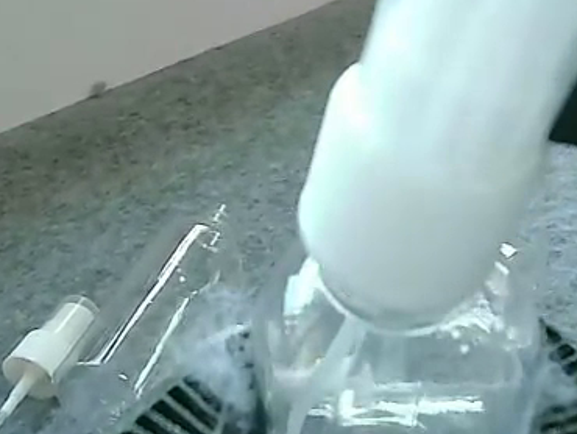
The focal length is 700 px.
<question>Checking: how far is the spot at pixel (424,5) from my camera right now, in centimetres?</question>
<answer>7.0</answer>
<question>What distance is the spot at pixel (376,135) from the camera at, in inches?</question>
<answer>3.1</answer>
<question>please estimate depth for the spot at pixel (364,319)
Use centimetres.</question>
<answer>9.7</answer>
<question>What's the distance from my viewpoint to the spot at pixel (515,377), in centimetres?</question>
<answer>10.2</answer>
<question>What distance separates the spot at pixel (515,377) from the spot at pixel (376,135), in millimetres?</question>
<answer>46</answer>
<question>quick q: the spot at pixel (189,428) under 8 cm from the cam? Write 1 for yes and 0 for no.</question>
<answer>0</answer>
